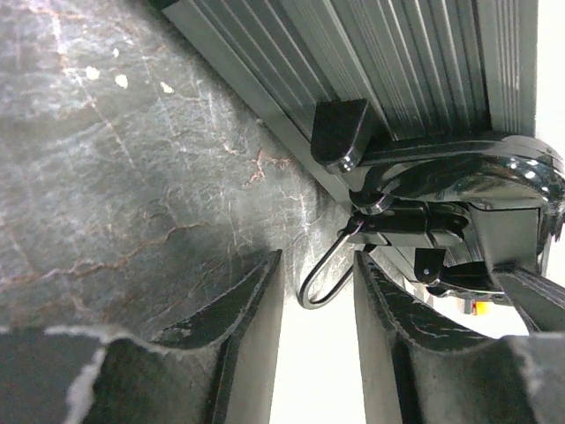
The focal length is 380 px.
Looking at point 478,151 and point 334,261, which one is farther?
point 334,261

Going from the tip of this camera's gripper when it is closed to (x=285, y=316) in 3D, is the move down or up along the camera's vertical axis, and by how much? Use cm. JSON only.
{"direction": "down", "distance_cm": 2.5}

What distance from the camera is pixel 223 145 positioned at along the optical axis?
0.129 metres

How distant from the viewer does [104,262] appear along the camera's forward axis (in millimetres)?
97

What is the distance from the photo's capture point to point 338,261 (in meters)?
0.202

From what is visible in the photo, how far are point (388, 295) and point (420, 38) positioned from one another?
61 millimetres

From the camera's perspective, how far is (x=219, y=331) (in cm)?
7.8

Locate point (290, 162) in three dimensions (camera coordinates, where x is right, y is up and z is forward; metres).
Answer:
(0.004, 0.021, 0.162)

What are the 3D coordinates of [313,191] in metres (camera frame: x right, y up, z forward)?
(0.015, 0.010, 0.178)

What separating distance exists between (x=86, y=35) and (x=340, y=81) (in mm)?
60

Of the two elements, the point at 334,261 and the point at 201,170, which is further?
the point at 334,261

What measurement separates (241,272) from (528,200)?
0.308 ft

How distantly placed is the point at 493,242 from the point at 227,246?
0.307 feet

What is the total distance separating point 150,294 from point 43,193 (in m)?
0.037

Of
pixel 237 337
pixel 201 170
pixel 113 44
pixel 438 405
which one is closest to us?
pixel 438 405

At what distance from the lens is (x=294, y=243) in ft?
0.545

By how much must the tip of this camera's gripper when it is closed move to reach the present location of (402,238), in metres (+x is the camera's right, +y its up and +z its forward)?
(0.037, 0.008, 0.011)

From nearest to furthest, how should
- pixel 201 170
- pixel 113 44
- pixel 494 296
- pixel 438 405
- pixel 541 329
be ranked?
pixel 438 405, pixel 113 44, pixel 201 170, pixel 541 329, pixel 494 296

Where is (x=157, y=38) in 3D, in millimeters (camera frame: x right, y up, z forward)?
(-34, 47, 107)

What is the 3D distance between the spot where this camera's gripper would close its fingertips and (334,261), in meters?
0.051

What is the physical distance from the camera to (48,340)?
36 mm

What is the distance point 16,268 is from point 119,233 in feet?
0.075

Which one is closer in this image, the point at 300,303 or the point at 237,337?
the point at 237,337

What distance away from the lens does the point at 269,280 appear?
4.40 inches

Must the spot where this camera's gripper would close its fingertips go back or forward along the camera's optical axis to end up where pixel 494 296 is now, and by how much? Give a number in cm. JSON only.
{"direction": "forward", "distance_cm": 3.8}

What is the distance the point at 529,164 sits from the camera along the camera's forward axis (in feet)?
0.293

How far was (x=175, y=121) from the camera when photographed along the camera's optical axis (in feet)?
0.369
